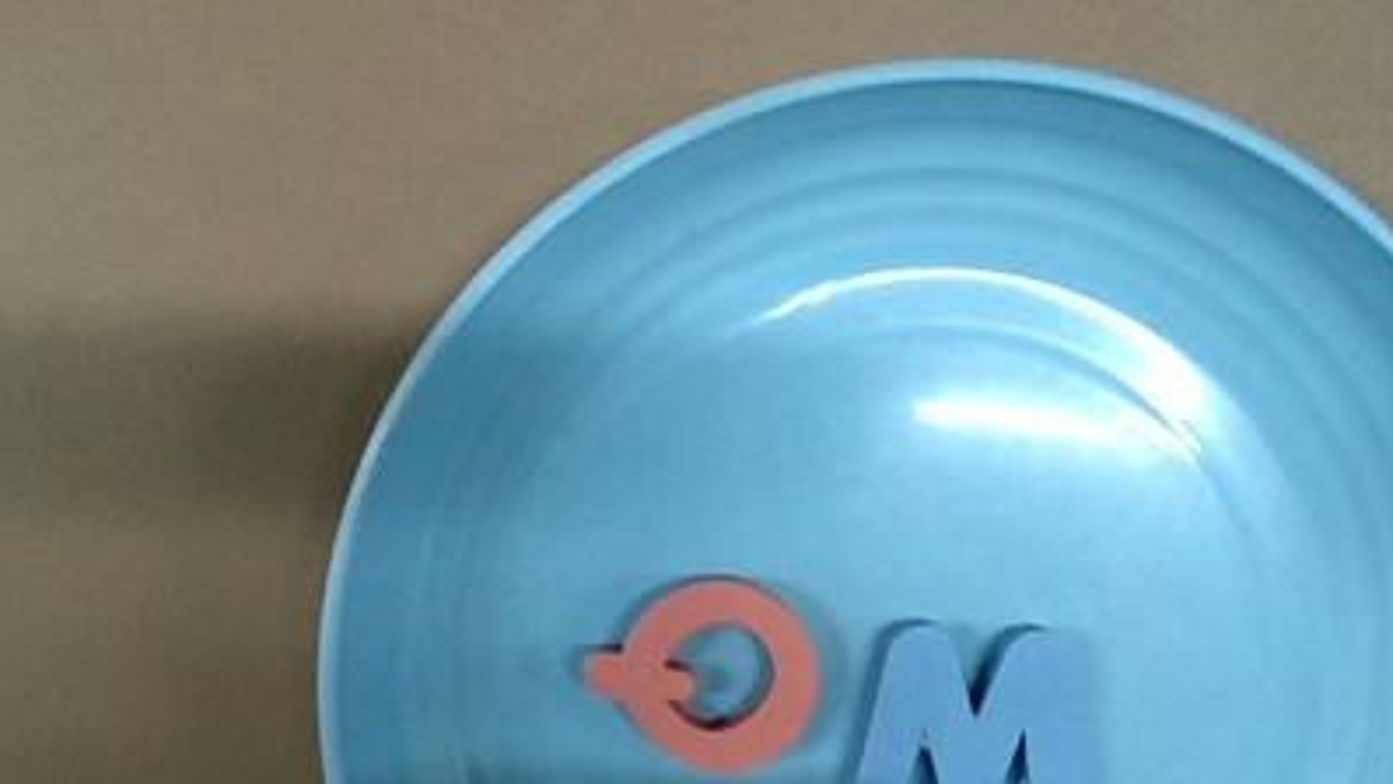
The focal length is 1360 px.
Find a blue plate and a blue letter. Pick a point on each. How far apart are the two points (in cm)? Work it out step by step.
Blue plate: pixel (1002, 362), depth ≈ 22.9 cm
Blue letter: pixel (1034, 712), depth ≈ 22.8 cm
Difference across the image ≈ 5.9 cm
Depth difference = 22.9 − 22.8 = 0.1 cm
Straight-line distance = √(difference across the image² + depth difference²) = √(5.9² + 0.1²) = 5.9 cm
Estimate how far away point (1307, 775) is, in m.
0.236
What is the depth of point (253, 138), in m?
0.226
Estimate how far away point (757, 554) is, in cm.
23.1
